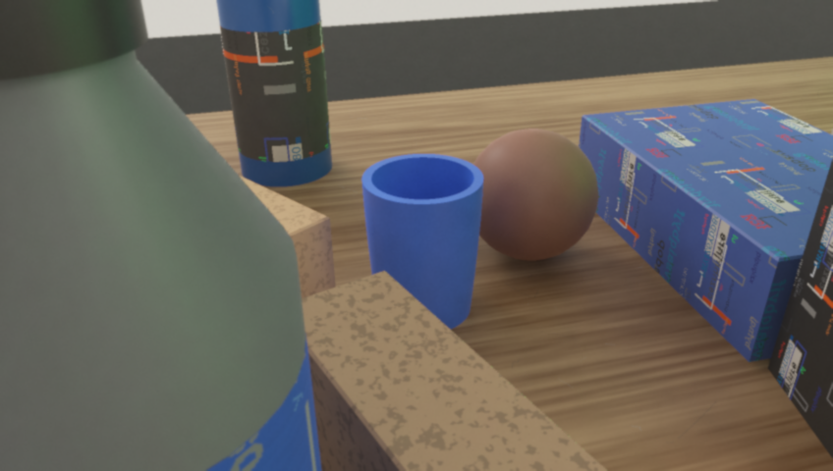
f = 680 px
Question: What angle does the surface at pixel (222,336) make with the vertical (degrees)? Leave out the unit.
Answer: 30

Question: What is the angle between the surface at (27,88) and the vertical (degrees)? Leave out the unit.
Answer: 0

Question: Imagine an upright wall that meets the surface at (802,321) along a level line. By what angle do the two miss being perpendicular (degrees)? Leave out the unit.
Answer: 90

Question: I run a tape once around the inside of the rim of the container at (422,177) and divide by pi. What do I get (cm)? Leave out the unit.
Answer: 4

